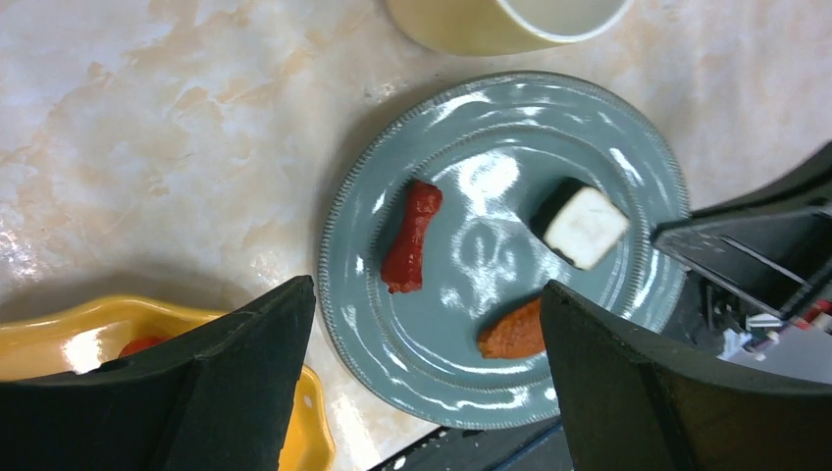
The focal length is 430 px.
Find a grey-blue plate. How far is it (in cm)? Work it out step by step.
Location: (521, 130)
Edges: (351, 370), (649, 123)
Span in the image = √((649 − 351)² + (370 − 123)²) = 387 px
Real span ≈ 24.8 cm
Depth = focal length × real span / span in the image = 430 × 24.8 / 387 = 27.6 cm
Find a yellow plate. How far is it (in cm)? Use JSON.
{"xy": [68, 340], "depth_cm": 18.3}
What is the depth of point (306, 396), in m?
0.23
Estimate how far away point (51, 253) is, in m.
0.18
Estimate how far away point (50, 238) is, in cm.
18.1
